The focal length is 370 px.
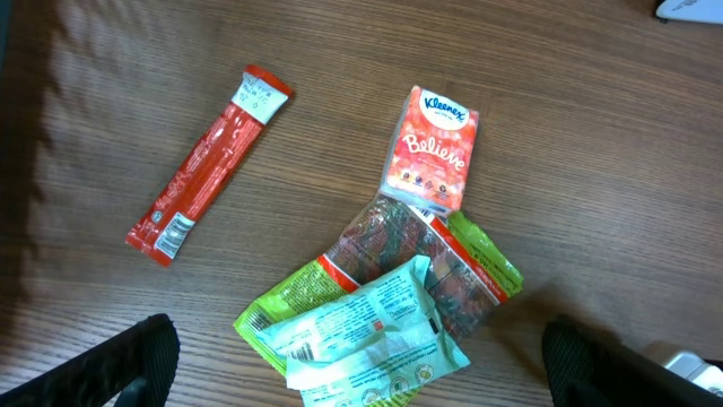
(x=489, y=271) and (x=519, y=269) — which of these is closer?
(x=489, y=271)

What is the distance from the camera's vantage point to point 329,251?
255 millimetres

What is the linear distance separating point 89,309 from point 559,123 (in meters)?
0.375

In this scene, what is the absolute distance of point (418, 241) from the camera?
0.256 m

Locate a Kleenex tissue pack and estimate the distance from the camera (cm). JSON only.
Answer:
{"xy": [429, 149], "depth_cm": 23.4}

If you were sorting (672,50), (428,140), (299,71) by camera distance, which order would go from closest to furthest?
(428,140) → (299,71) → (672,50)

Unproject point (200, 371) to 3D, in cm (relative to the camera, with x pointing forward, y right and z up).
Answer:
(27.3, -12.2, -12.5)

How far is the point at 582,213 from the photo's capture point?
29.6 cm

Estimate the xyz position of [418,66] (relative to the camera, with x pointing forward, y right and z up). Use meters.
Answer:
(0.267, 0.040, 0.101)

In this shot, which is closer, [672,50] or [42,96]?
[42,96]

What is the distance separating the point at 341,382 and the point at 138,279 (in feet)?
0.528

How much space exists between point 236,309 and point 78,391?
216mm

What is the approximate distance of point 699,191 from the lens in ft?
1.006

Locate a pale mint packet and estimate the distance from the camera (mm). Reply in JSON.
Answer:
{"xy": [373, 338], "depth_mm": 234}

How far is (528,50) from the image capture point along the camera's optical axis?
0.904 feet

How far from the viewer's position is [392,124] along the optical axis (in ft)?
0.886

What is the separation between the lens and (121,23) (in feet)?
0.789

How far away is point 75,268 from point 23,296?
3.9cm

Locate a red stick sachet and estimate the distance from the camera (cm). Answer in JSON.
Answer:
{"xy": [208, 162], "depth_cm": 24.6}

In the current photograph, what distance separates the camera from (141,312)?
26.3 centimetres
